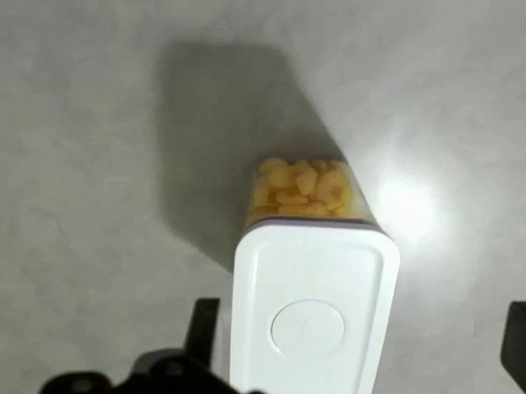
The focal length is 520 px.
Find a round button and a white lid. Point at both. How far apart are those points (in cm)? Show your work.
Round button: at (308, 325), depth ≈ 35.6 cm
White lid: at (314, 266), depth ≈ 33.3 cm
Offset in the image plane ≈ 4.1 cm
Depth offset = 35.6 − 33.3 = 2.3 cm
Total distance = √(offset in the image plane² + depth offset²) = √(4.1² + 2.3²) = 4.7 cm
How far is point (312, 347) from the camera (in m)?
0.366
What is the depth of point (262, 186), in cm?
44.3
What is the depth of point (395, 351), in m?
0.582
